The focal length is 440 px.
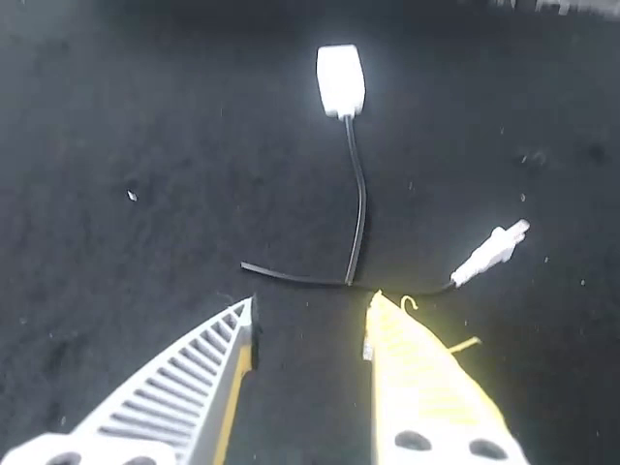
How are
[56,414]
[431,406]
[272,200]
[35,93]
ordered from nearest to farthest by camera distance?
1. [431,406]
2. [56,414]
3. [272,200]
4. [35,93]

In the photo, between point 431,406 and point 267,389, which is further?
point 267,389

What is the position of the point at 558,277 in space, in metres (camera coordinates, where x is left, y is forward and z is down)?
(-0.146, 0.248, 0.029)

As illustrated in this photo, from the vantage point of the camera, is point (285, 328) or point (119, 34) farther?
point (119, 34)

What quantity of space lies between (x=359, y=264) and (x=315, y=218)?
0.039m

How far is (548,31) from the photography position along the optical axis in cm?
33.1

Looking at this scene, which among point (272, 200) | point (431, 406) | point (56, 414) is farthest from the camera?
point (272, 200)

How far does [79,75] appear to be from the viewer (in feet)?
1.050

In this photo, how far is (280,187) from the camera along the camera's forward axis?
276mm

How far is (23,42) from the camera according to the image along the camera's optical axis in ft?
1.105

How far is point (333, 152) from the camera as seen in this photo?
287 millimetres

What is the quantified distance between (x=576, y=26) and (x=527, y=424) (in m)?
0.292

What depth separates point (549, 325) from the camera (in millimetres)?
237

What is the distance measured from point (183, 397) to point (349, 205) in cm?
19.7

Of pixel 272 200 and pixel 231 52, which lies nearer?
pixel 272 200

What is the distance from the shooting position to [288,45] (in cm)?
33.2

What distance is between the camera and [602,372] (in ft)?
0.743

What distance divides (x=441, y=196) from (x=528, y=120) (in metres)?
0.086

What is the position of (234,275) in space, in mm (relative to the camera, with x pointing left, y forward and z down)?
(36, 251, 28)

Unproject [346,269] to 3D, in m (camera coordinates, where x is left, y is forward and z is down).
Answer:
(-0.027, 0.252, 0.025)

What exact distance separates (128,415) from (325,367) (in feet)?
0.534

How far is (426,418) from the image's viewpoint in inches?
3.07

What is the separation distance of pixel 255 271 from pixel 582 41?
29.6 centimetres
